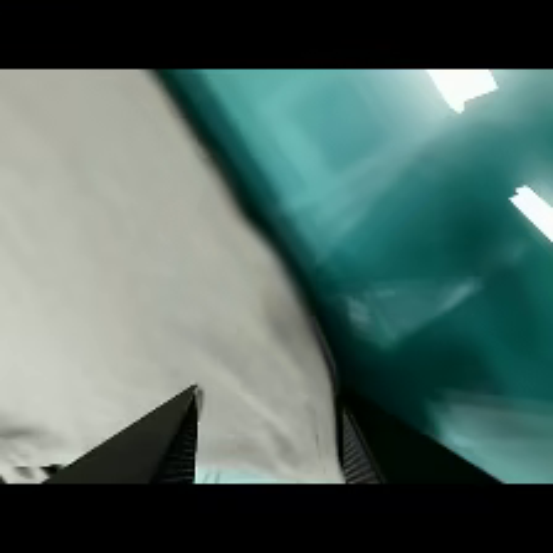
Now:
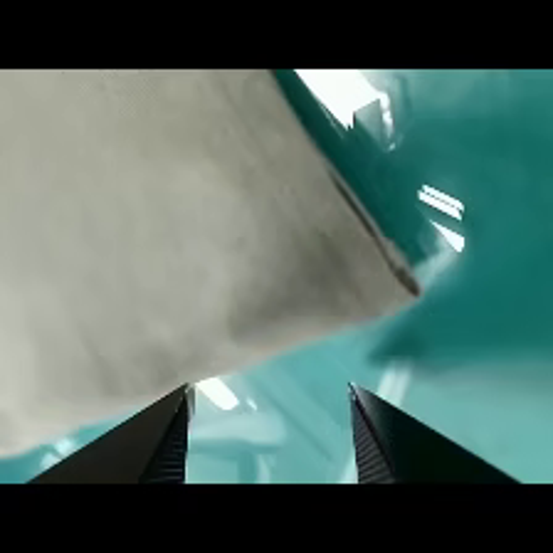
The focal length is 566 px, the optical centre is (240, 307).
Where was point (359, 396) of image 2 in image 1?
on the gripper
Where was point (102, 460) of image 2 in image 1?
on the gripper
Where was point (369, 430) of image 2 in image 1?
on the gripper
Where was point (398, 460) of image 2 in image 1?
on the gripper
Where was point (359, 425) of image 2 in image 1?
on the gripper
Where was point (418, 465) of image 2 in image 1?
on the gripper
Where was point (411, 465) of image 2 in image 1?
on the gripper
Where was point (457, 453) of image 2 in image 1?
on the gripper
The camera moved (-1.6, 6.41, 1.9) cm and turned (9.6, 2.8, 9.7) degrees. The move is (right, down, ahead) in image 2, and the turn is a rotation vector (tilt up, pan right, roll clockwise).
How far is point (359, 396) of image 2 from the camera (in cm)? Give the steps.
Match in image 1: it moves with the camera, so can't triangulate
Depth ≈ 15.2 cm
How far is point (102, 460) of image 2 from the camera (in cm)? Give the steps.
Match in image 1: it moves with the camera, so can't triangulate
Depth ≈ 11.6 cm
